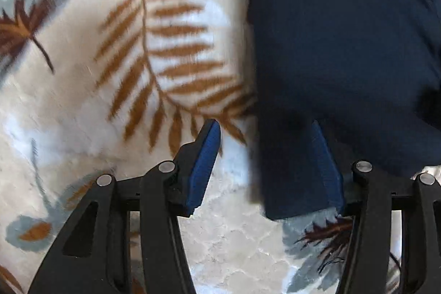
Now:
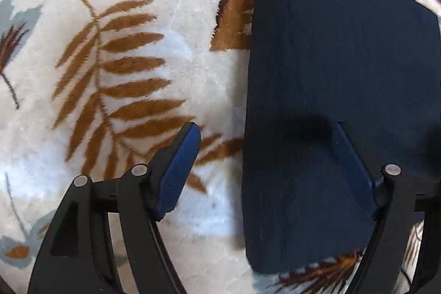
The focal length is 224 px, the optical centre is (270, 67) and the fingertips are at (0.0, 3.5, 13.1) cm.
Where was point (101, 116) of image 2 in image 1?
[148, 76]
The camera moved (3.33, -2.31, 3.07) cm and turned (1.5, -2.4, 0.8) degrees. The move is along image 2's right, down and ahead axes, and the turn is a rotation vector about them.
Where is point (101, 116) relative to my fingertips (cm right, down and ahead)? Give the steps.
Same point in image 1: (148, 76)
Lens distortion: too large to triangulate
Depth ≈ 11.9 cm
Right of the camera ≈ -11.7 cm
Down from the camera ≈ 3.3 cm
Offset = (right, down, depth) - fingertips = (-11.7, 3.3, 11.9) - (0.0, 3.5, 13.1) = (-11.7, -0.2, -1.2) cm
Is that point where the fingertips would close? no
